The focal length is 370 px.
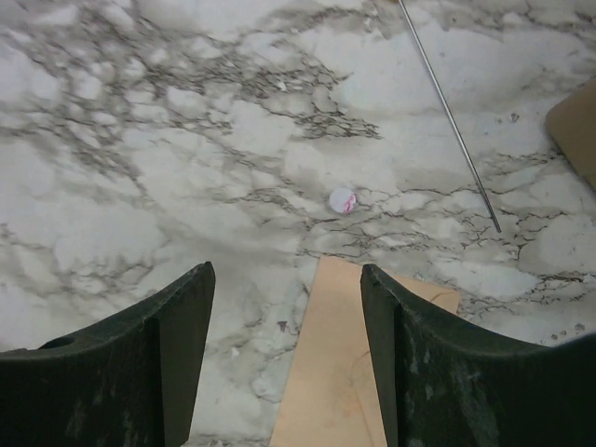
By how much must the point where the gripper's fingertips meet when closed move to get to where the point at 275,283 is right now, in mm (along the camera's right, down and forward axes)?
(-15, 27, 149)

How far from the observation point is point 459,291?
11.11 inches

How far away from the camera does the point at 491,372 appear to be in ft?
0.159

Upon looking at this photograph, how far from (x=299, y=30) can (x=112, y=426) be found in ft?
1.014

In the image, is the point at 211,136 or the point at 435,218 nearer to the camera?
the point at 435,218

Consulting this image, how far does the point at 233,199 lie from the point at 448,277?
0.183 m

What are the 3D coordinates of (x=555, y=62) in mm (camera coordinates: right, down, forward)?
(197, -126, 279)

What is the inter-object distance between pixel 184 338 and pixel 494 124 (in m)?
0.278

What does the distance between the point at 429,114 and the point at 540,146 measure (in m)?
0.088

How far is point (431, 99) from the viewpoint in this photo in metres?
0.289

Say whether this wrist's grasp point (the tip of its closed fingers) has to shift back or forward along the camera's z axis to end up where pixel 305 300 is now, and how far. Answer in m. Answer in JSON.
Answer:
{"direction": "forward", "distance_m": 0.146}

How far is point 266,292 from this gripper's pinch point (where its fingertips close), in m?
0.155

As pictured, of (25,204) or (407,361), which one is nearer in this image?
(407,361)

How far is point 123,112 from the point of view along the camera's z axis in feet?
1.039

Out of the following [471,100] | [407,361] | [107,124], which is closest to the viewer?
[407,361]

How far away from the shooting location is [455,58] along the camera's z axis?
11.32 inches

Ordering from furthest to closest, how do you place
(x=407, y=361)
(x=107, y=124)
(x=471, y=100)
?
1. (x=107, y=124)
2. (x=471, y=100)
3. (x=407, y=361)

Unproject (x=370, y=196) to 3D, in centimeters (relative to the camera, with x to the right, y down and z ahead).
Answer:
(5.5, -2.4, 29.2)

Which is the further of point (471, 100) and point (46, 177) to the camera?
point (46, 177)

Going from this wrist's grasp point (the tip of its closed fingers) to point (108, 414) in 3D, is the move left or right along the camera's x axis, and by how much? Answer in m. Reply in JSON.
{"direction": "left", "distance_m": 0.031}

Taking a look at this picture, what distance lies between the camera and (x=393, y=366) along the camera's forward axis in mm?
100

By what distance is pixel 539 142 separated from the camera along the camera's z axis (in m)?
0.279

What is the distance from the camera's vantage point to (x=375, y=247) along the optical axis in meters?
0.290

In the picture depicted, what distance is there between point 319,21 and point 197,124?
13.3 cm

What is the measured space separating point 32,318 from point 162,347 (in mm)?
308

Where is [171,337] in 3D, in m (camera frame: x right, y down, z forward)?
(-0.036, 0.031, 0.101)

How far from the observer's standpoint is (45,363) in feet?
0.173
